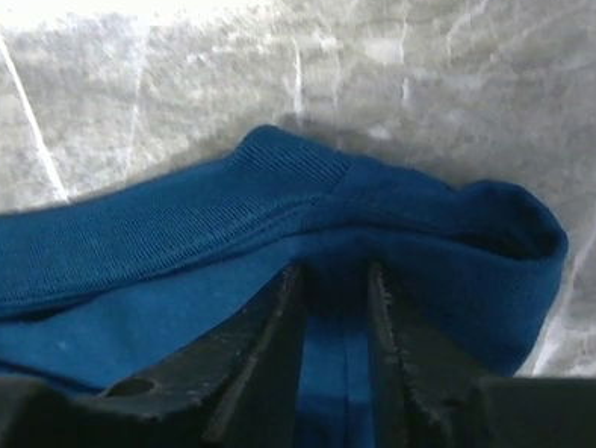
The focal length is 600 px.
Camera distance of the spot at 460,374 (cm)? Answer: 8 cm
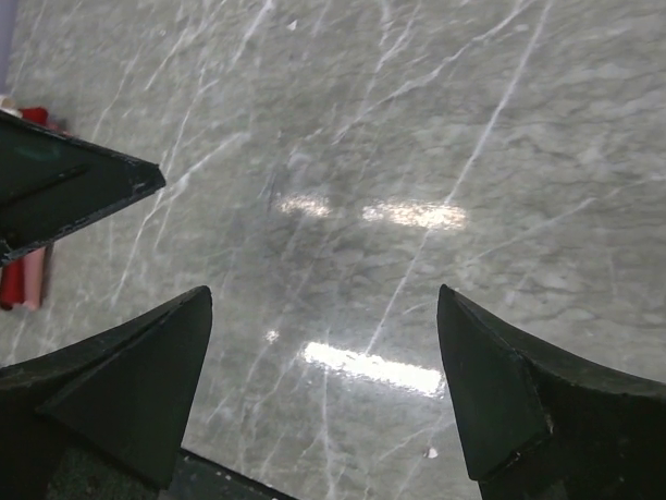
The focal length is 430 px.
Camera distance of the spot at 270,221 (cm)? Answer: 39 cm
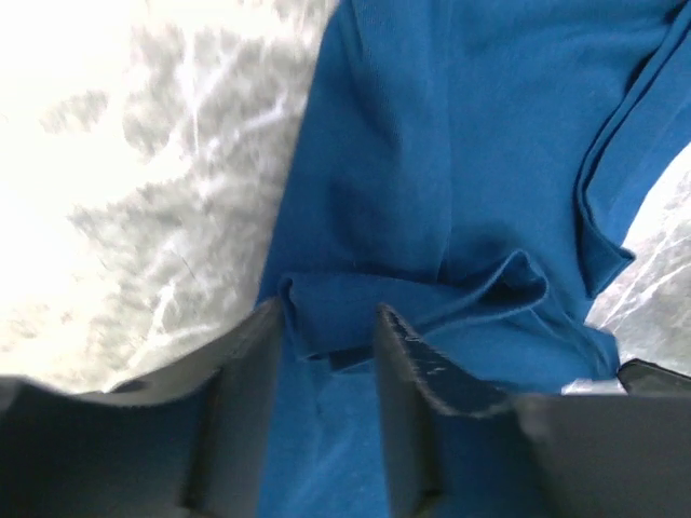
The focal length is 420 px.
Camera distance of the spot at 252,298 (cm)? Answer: 18 cm
